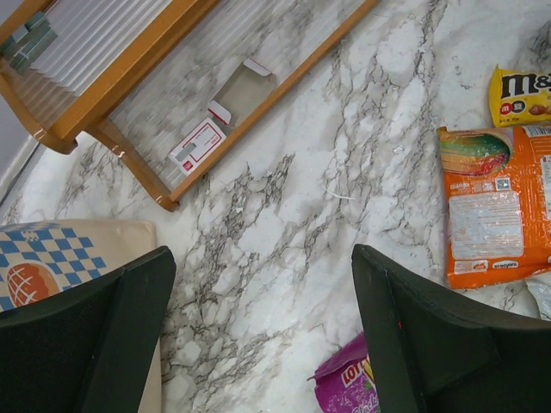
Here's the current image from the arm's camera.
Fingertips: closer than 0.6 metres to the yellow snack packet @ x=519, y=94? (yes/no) Yes.
